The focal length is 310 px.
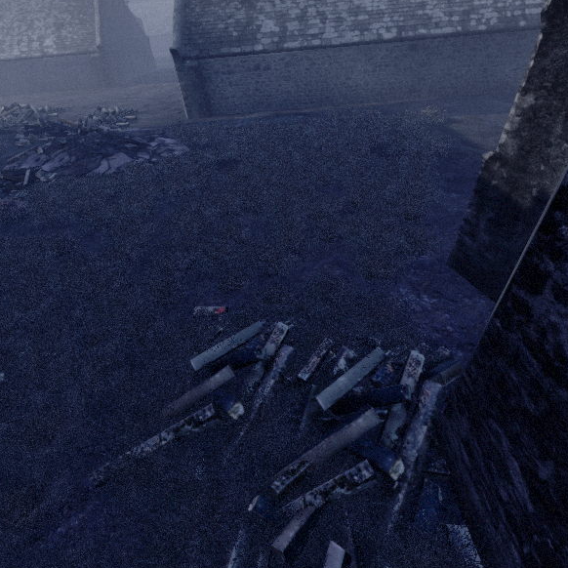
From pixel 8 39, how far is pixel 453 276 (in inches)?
1745

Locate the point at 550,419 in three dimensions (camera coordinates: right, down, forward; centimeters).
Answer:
(172, 87, 196)

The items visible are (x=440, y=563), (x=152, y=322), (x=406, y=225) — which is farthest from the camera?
(x=406, y=225)

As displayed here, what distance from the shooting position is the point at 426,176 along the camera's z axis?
9151mm

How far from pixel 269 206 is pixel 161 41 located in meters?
79.3

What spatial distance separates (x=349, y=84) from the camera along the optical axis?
17.8 m

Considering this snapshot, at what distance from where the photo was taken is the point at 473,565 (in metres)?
2.83

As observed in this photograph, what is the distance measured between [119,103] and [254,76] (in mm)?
12805

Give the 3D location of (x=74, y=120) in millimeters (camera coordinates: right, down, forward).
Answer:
(-13500, -10526, 20690)

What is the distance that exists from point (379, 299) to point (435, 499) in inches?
118

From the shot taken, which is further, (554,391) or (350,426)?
(350,426)

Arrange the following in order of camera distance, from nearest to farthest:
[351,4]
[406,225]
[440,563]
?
[440,563] → [406,225] → [351,4]

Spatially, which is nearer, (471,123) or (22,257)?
(22,257)

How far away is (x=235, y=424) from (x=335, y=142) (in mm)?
11896

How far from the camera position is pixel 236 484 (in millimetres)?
3386

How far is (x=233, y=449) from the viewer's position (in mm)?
3768

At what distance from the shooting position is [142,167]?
1160cm

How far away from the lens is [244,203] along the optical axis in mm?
9048

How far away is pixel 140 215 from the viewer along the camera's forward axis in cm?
944

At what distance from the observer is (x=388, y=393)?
3744 millimetres

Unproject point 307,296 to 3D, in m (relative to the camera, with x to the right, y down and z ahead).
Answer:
(0.43, 0.22, 5.51)

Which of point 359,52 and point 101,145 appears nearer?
point 101,145

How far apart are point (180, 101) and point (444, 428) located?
85.7ft
